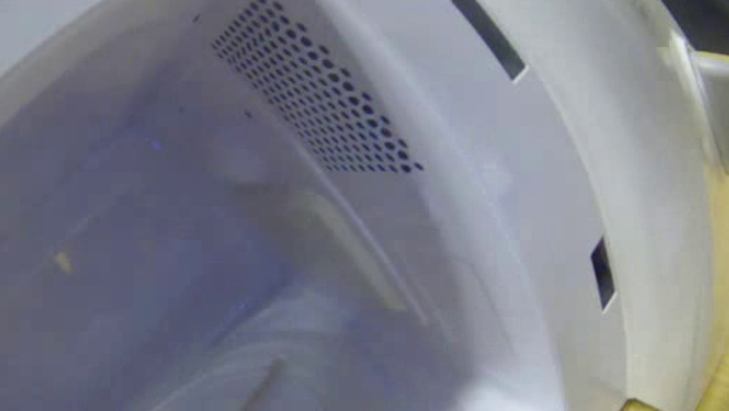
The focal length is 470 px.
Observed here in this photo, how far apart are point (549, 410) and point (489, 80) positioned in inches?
4.88

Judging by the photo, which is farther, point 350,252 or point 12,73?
point 350,252

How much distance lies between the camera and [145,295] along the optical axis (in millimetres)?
273

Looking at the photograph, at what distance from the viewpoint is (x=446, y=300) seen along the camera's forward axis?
0.155 m

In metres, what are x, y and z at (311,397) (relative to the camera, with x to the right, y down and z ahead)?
(-0.023, 0.109, 0.211)

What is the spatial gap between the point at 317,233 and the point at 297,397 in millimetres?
98

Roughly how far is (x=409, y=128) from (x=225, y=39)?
0.057 metres

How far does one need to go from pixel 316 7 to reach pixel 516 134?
0.051 m

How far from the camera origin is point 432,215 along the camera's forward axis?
121 mm

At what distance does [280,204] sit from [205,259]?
0.117 metres

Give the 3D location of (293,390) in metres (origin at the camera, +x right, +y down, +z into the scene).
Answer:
(-0.034, 0.111, 0.221)

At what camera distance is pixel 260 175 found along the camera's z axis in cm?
19.7

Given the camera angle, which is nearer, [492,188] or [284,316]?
[492,188]

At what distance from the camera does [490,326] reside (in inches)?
5.53

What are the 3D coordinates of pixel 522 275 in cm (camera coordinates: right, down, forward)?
(4.0, 1.6, 10.8)

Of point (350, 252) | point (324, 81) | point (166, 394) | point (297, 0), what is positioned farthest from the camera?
point (166, 394)

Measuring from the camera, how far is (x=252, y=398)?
0.226m

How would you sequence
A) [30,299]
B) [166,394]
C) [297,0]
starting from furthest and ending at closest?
1. [166,394]
2. [30,299]
3. [297,0]

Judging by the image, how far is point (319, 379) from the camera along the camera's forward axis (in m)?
0.222

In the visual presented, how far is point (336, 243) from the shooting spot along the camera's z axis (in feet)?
0.652

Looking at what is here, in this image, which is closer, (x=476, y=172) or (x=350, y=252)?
(x=476, y=172)

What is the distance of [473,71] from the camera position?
93 millimetres

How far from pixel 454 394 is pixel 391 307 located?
0.053 m
